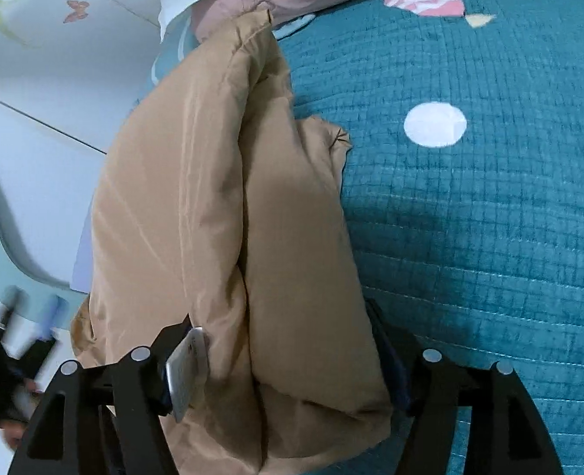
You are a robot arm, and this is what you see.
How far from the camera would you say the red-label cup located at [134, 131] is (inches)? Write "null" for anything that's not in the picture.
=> null
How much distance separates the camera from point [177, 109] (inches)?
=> 4.6 inches
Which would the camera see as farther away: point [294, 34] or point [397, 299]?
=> Point [294, 34]
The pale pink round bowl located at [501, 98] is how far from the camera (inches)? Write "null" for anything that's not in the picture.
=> null
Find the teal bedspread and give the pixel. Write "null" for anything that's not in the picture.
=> [502, 234]
